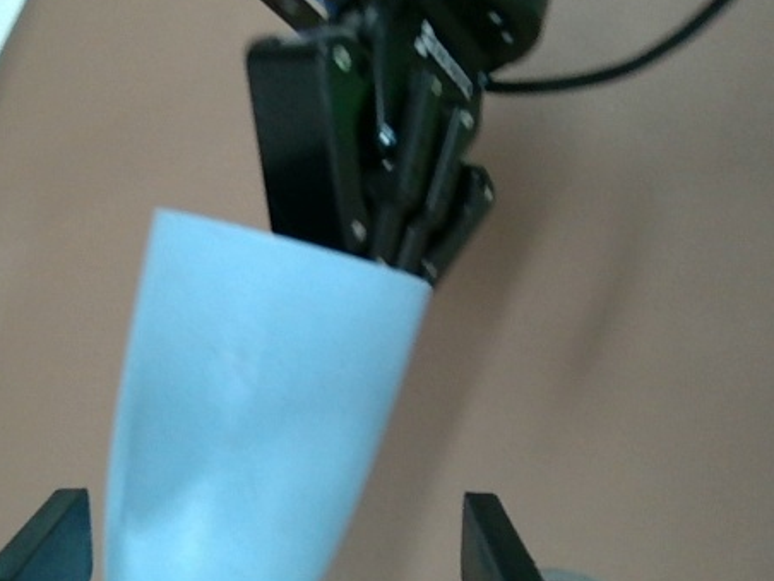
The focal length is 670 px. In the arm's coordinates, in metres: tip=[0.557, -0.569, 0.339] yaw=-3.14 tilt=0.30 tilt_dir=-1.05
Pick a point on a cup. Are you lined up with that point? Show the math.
Cup: pixel (252, 448)
Where the gripper would land: (283, 527)
Offset right in the picture: about -0.006 m
Offset up in the picture: about 0.021 m
Picture right, in the arm's axes = (cos(yaw), sin(yaw)) = (cos(-3.14), sin(-3.14)) = (-1.000, -0.002)
Picture up, in the arm's axes = (-sin(yaw), cos(yaw)) = (0.002, -1.000)
Move = offset right * picture right + offset up * picture up = -0.006 * (-1.000, -0.002) + 0.021 * (0.002, -1.000) = (0.006, -0.021) m
Goal = tip + move = (0.557, -0.569) + (0.006, -0.021) = (0.563, -0.590) m
Distance to move = sqrt(0.006^2 + (-0.021)^2) = 0.022 m
Lined up (within 0.02 m)? 0.022 >= 0.02, so no
